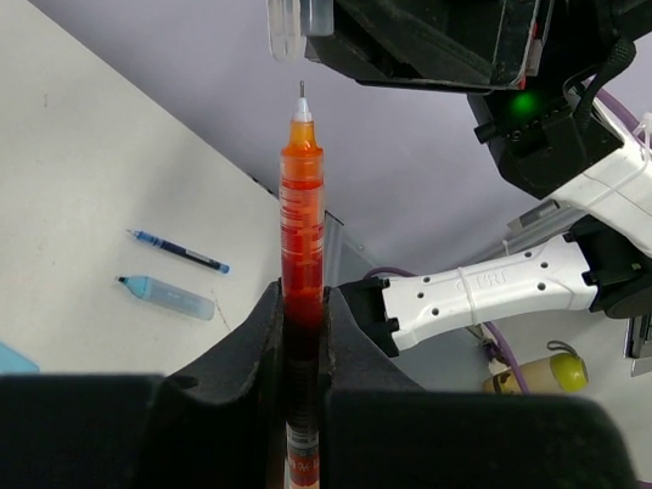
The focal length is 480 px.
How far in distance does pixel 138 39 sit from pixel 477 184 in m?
0.516

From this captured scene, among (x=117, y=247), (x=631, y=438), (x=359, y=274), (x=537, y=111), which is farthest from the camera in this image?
(x=631, y=438)

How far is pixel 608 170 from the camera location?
0.296 metres

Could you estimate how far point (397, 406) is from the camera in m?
0.034

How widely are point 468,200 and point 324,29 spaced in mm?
689

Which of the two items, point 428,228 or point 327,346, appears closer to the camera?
point 327,346

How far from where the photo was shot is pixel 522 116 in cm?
24.3

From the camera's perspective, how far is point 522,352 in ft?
3.404

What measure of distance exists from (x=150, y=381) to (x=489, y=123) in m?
0.258

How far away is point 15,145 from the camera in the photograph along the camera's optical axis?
448 mm

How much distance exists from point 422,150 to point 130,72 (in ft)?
1.372

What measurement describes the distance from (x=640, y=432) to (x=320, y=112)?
123.5 cm

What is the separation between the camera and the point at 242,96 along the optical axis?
655 millimetres

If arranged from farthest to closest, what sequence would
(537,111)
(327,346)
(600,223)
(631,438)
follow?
(631,438), (600,223), (537,111), (327,346)

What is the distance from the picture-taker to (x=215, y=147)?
0.712 meters

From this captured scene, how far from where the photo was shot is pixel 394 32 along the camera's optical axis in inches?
4.22

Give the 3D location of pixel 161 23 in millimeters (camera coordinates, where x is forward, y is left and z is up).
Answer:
(596, 208, 279)

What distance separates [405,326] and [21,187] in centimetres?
37.8

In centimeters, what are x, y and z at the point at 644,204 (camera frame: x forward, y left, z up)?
(33.3, -22.6, 2.8)

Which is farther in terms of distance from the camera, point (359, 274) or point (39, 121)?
point (359, 274)

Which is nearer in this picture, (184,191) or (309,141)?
(309,141)

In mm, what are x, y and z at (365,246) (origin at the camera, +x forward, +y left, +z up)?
(825, -68, -3)

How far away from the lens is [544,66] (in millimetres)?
243
